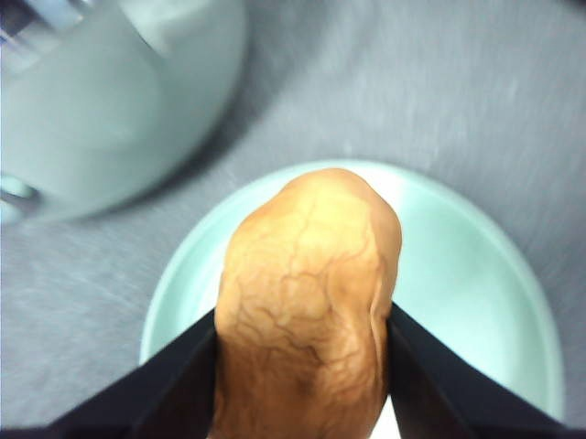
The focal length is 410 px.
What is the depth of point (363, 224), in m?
0.109
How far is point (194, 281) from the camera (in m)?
0.240
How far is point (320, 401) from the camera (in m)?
0.097
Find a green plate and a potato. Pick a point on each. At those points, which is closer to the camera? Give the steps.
Green plate: pixel (467, 283), depth ≈ 22.0 cm
Potato: pixel (309, 273), depth ≈ 10.2 cm
Compare the depths: 10.2 < 22.0
Answer: potato
